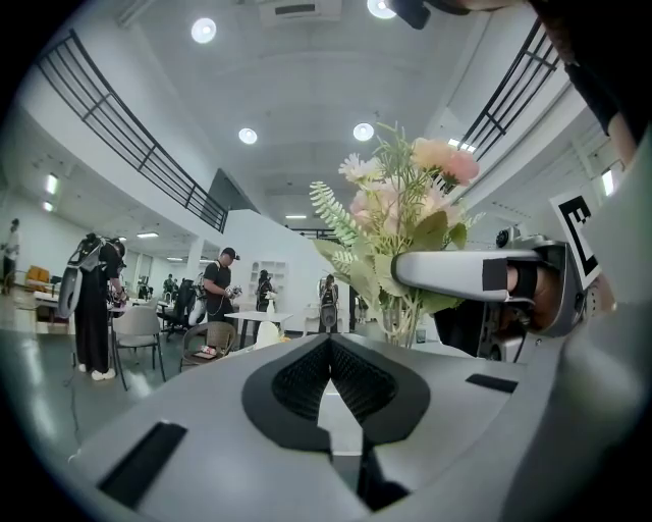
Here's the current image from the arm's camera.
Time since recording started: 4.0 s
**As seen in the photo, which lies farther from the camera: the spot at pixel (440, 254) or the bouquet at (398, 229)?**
the bouquet at (398, 229)

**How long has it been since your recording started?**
It has been 4.0 s since the recording started.

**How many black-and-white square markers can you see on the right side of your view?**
There is one black-and-white marker on the right.

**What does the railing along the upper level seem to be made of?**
Dark painted metal

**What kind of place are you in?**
I'm in a large, bright indoor hall with white walls and an upper level.

